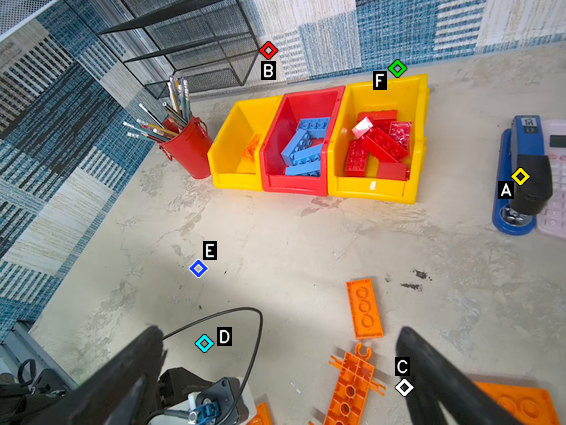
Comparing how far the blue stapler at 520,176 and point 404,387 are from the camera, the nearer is point 404,387.
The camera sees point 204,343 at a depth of 364mm.
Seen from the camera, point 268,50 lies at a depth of 600mm.
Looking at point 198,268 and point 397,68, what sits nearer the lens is point 198,268.
